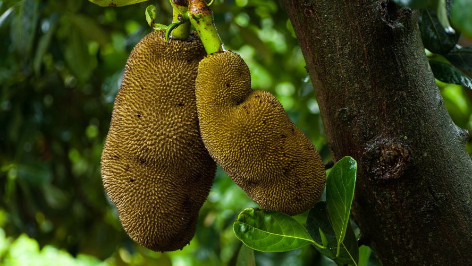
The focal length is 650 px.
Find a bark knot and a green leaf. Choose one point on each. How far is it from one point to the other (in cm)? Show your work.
Bark knot: pixel (386, 160), depth ~ 100.6 cm
Green leaf: pixel (340, 194), depth ~ 103.3 cm
Gap across the image ~ 8.7 cm
Depth gap = 103.3 - 100.6 = 2.7 cm
Total distance = sqrt(gap across the image**2 + depth gap**2) = sqrt(8.7**2 + 2.7**2) = 9.1 cm
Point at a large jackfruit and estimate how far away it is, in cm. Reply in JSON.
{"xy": [158, 144], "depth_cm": 109.0}
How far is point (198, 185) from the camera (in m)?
1.158
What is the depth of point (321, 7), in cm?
101.7
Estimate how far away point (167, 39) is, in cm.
113.3
